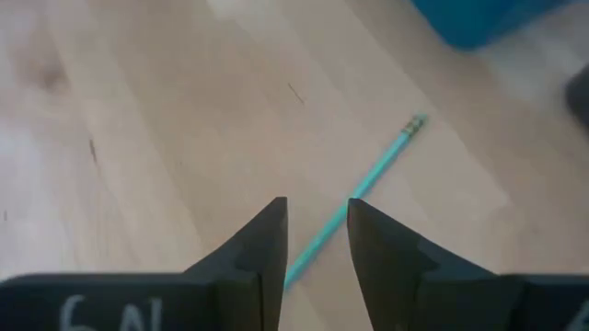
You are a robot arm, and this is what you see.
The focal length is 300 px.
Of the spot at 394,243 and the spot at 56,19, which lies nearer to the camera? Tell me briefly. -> That's the spot at 394,243.
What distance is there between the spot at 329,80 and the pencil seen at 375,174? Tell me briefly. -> It comes to 0.079 m.
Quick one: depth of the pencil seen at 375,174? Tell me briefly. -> 0.197 m, roughly.
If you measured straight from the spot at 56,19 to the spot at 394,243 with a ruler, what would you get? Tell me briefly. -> 0.374 m
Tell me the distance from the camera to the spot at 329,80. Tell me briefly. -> 0.223 m from the camera.
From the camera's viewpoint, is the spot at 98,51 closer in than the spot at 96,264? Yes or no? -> No.
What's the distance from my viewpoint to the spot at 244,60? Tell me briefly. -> Somewhere near 0.240 m.
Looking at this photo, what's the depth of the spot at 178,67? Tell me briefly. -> 0.250 m.
